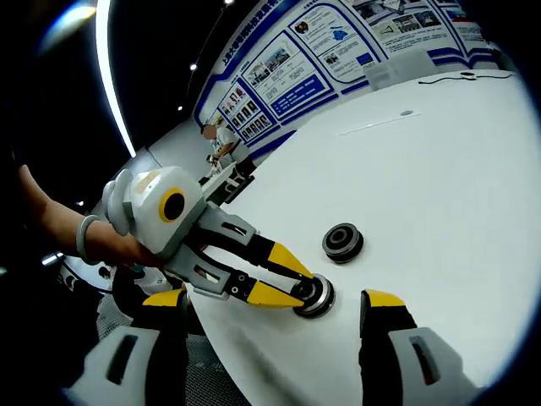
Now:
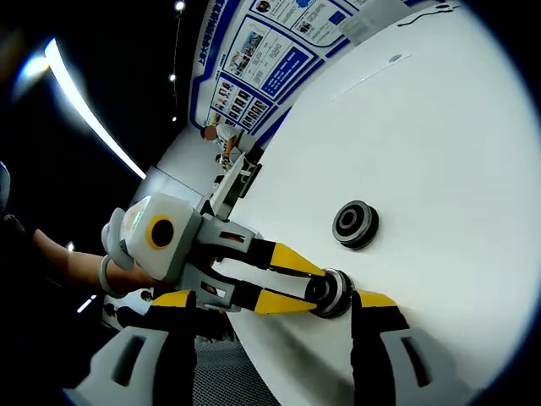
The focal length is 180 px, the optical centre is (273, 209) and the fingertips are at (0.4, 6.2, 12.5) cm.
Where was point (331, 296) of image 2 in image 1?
[316, 297]
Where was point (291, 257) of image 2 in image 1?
[287, 257]
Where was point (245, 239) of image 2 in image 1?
[247, 233]
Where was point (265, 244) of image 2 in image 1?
[265, 241]
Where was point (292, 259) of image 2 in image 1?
[287, 259]
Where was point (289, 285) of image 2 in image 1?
[279, 282]
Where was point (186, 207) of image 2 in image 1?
[198, 189]
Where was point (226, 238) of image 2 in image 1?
[228, 229]
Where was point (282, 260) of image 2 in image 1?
[279, 258]
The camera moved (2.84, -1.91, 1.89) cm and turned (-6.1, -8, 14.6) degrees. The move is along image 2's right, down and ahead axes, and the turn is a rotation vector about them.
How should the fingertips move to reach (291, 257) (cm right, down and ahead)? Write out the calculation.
Match in image 1: (287, 257)
Lens distortion: small
With the camera's turn undone = (287, 257) rotated by (6.1, 8, -14.6) degrees = (321, 230)
Disparity in x = 321 - 291 = 30 px
Pixels from centre = 321 - 273 = 48 px
Depth = (focal length * move right - pixels from centre * move ahead) / disparity = (180 * 2.84 - 48 * 1.89) / 30 = (511.2 - 90.72) / 30 = 420.48 / 30 = 14.0 cm
Right of the camera ≈ 1.4 cm
Down from the camera ≈ 3.9 cm
Offset = (right, down, depth) - fingertips = (1.4, 3.9, 14.0) - (0.4, 6.2, 12.5) = (1.0, -2.3, 1.5) cm
Between the fingers? no
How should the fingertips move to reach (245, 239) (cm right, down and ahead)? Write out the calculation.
Match in image 1: (247, 233)
Lens distortion: small
With the camera's turn undone = (247, 233) rotated by (6.1, 8, -14.6) degrees = (277, 216)
Disparity in x = 277 - 245 = 32 px
Pixels from centre = 277 - 273 = 4 px
Depth = (focal length * move right - pixels from centre * move ahead) / disparity = (180 * 2.84 - 4 * 1.89) / 32 = (511.2 - 7.56) / 32 = 503.64 / 32 = 15.7 cm
Right of the camera = (x - centre x) * depth / focal length = (245 - 273) * 15.7 / 180 = -2.4 cm
Down from the camera = (y - centre y) * depth / focal length = (239 - 209) * 15.7 / 180 = 2.6 cm
Offset = (right, down, depth) - fingertips = (-2.4, 2.6, 15.7) - (0.4, 6.2, 12.5) = (-2.8, -3.6, 3.2) cm
Between the fingers? no
